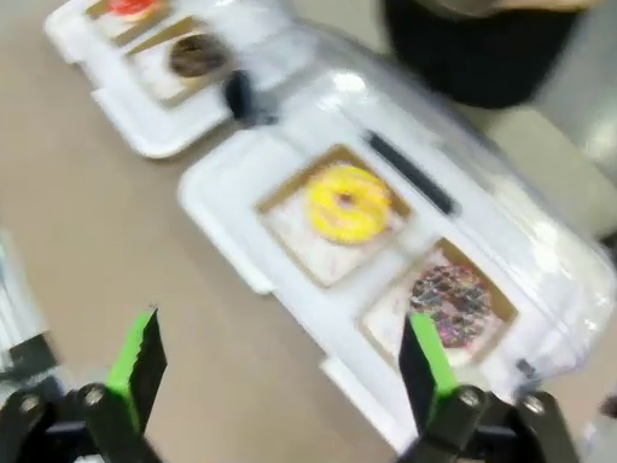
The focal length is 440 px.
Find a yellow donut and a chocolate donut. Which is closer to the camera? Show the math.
Yellow donut: pixel (349, 201), depth ≈ 49.8 cm
Chocolate donut: pixel (199, 55), depth ≈ 62.7 cm
Compare the depths: 49.8 < 62.7
Closer: yellow donut
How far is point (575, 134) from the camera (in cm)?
154.5
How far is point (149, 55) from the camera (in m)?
0.652
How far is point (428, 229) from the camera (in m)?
0.491
